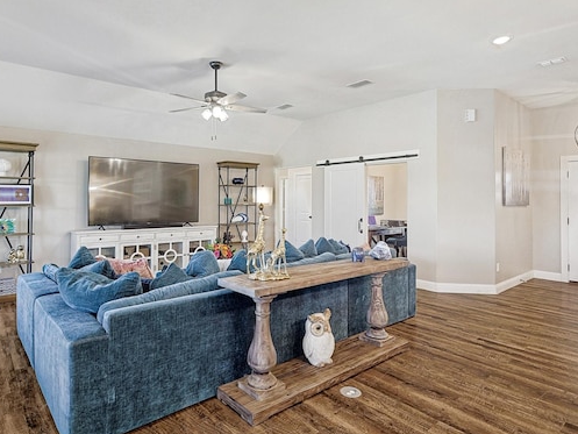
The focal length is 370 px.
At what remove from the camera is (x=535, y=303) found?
5091mm

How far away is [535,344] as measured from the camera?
3.60 metres

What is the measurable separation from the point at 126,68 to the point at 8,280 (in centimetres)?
330

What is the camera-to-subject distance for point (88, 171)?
5.56 m

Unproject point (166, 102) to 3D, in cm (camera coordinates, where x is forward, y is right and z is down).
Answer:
(563, -191, -178)

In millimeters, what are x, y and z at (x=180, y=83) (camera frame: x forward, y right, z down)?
(4898, -1474, -1817)

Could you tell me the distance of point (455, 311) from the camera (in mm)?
4611

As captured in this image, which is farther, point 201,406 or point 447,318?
point 447,318

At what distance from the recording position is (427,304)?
4.88 m

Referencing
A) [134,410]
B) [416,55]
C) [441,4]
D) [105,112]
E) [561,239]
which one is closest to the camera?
[134,410]

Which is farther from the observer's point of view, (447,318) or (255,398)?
(447,318)

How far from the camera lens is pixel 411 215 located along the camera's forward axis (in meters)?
5.81

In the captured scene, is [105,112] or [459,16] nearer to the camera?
[459,16]

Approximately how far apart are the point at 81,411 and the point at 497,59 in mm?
5081

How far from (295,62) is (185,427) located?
3.76 metres

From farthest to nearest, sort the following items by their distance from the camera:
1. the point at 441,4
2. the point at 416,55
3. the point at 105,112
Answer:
the point at 105,112 → the point at 416,55 → the point at 441,4

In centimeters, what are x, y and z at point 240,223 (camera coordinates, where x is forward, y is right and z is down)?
(768, -103, 14)

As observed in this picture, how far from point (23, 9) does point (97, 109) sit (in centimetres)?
249

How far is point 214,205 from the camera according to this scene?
736 centimetres

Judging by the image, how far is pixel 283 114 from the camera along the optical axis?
22.9 ft

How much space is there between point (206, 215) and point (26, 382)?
15.8ft

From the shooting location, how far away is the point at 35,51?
3.72m

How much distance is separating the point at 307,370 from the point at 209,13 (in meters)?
3.00
